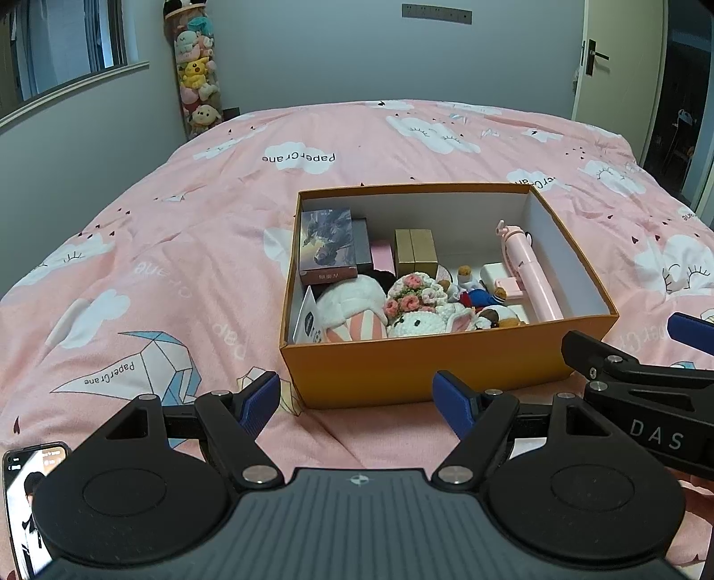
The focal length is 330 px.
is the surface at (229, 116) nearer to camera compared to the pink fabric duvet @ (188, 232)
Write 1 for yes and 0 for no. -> 0
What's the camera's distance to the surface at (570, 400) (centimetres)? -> About 8.3 cm.
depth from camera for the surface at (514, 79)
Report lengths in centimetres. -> 160.8 cm from the camera.
